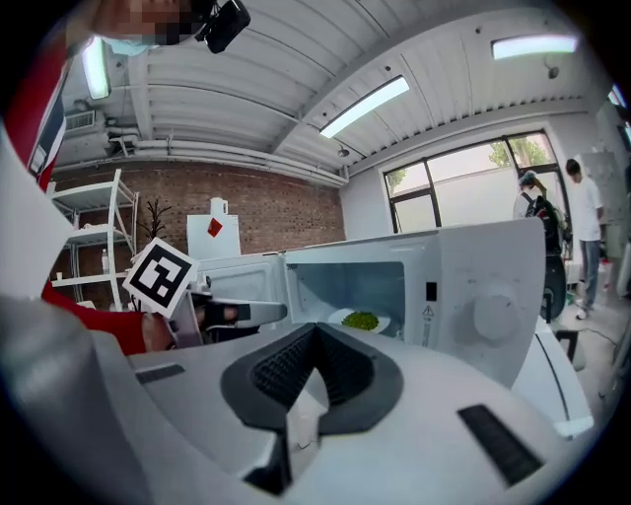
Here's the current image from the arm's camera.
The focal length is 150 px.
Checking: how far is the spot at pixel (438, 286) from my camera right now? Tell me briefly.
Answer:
The camera is 0.12 metres from the spot at pixel (438, 286).
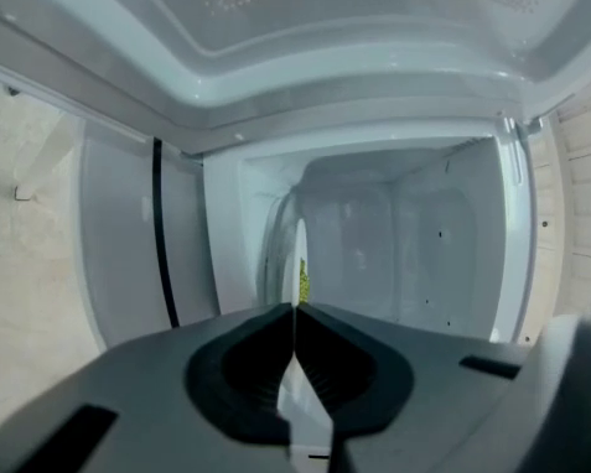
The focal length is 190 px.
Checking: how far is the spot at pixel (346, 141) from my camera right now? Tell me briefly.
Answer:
The camera is 0.10 metres from the spot at pixel (346, 141).
